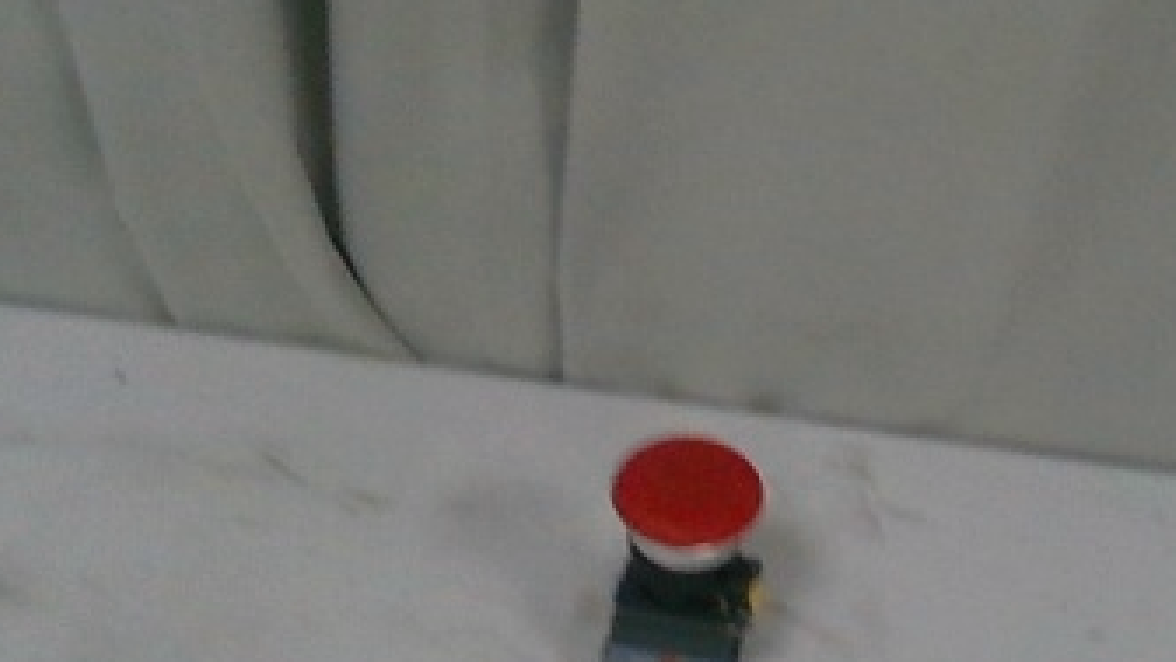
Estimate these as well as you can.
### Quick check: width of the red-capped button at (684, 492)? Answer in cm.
About 3.7 cm, judging by the image.

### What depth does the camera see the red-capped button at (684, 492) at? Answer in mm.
Close to 352 mm.

